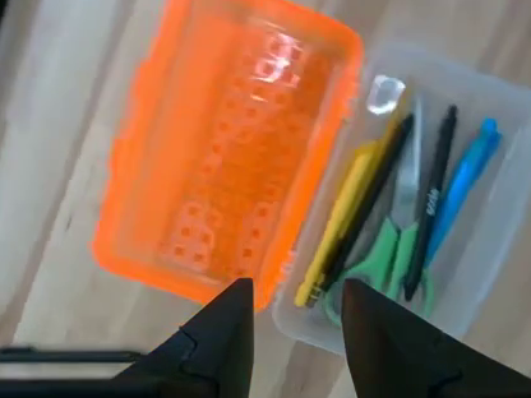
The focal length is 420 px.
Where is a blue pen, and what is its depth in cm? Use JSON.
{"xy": [480, 153], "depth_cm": 29.2}
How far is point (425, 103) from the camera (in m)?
0.303
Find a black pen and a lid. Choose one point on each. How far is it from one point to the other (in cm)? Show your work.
Black pen: pixel (432, 199), depth ≈ 28.9 cm
Lid: pixel (244, 86), depth ≈ 31.0 cm
Offset in the image plane ≈ 15.9 cm
Depth offset = 31.0 − 28.9 = 2.1 cm
Distance = √(offset in the image plane² + depth offset²) = √(15.9² + 2.1²) = 16.0 cm
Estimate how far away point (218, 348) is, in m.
0.069
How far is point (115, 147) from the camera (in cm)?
28.1
